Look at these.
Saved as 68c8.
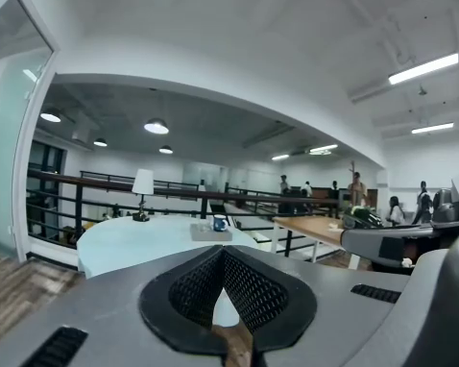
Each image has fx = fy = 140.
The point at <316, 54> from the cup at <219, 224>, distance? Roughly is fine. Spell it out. Three hundred twenty-seven centimetres.
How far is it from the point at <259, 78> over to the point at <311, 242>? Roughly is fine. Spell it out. Two hundred ninety centimetres.
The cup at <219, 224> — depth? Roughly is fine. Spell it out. Eighty-four centimetres.
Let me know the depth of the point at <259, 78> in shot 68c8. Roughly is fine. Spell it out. One hundred sixty-eight centimetres.
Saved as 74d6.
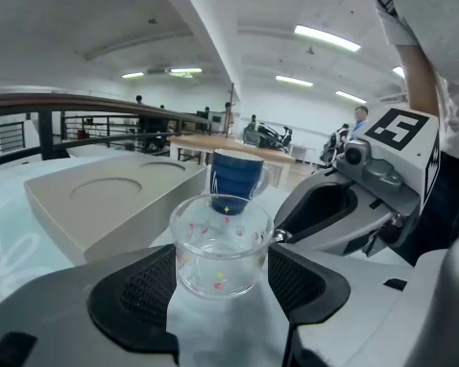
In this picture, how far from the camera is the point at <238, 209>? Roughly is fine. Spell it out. Twelve centimetres.
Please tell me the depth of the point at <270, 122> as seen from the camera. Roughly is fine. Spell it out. Five hundred twenty-eight centimetres.
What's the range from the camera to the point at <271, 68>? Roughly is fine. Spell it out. Four hundred six centimetres.
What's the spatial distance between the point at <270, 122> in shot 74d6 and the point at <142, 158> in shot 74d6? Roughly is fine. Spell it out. Five hundred eighty centimetres.
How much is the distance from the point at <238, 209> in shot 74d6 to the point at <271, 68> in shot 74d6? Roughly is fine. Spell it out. Five hundred seventy-three centimetres.
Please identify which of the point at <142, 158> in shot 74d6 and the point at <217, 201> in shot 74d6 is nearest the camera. The point at <217, 201> in shot 74d6.
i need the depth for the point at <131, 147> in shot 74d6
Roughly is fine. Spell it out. Three hundred fourteen centimetres.
